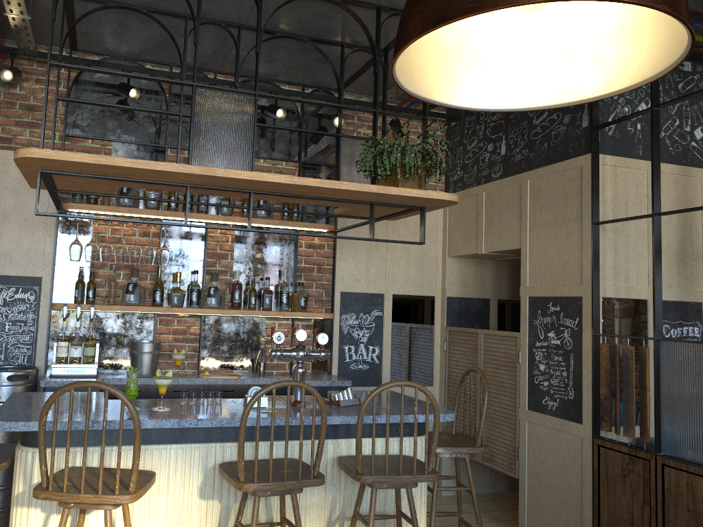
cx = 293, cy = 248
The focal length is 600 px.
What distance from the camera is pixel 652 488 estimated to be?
3.15 meters

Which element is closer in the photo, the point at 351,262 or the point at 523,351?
the point at 523,351

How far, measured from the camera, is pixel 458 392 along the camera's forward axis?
3859 millimetres

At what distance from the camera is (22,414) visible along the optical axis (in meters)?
2.76

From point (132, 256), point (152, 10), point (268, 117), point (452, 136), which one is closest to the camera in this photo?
point (132, 256)

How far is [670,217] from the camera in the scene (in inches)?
152

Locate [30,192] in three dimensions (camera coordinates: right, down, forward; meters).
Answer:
(-1.87, -0.39, 4.29)

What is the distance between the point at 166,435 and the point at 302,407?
0.71 metres

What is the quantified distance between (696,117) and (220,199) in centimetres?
335

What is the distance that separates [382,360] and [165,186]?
2.59 m

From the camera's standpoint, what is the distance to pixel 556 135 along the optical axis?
4.04 meters

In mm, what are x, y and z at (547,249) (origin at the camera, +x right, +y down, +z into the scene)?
(1686, 10, 4024)

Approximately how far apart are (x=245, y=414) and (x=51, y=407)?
3.39 ft

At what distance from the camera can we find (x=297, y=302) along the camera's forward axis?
4.68 meters

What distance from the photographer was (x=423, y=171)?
132 inches

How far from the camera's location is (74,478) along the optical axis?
8.43 feet

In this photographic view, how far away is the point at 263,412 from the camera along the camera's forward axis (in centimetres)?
307

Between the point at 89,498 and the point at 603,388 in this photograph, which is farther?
the point at 603,388

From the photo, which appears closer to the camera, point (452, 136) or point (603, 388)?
point (603, 388)

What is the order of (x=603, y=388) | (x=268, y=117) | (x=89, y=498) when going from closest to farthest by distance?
(x=89, y=498), (x=603, y=388), (x=268, y=117)

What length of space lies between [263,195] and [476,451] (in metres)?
1.90

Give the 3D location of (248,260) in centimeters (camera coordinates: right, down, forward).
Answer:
(-35, 10, 474)

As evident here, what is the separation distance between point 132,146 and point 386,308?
95.2 inches
